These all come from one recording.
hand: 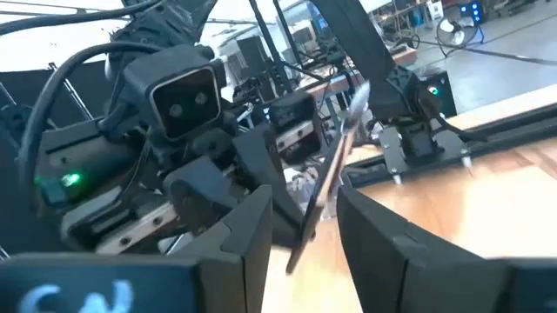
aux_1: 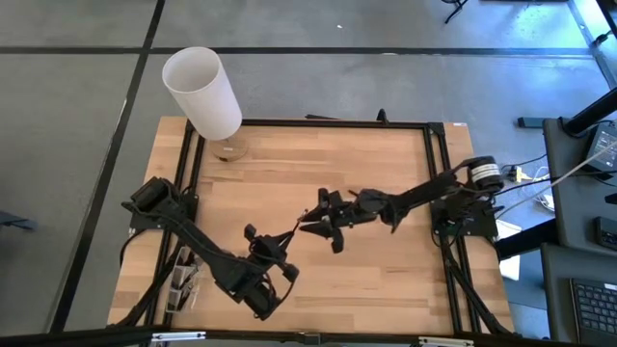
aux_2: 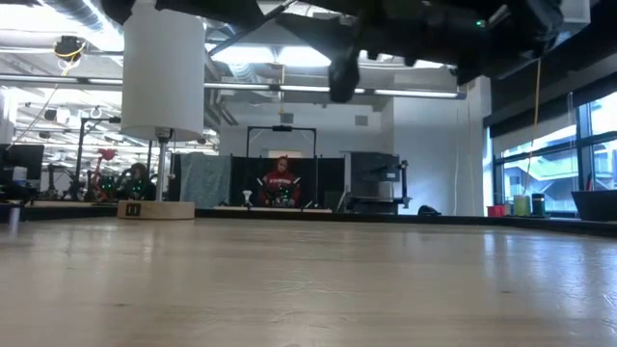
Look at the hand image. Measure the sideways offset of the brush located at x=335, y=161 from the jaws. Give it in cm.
right 2.0 cm
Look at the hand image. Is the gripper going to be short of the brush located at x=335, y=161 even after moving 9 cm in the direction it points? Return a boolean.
false
